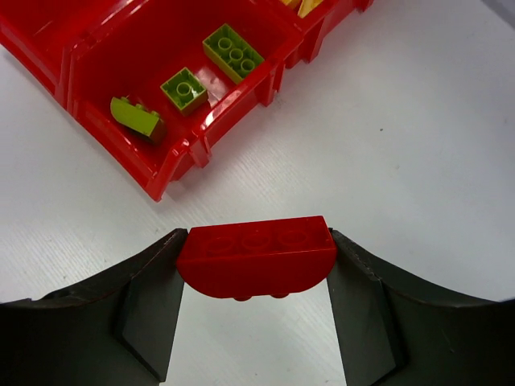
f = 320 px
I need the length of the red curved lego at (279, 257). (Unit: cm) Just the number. 6.1
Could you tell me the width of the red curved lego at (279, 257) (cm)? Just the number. 3.0
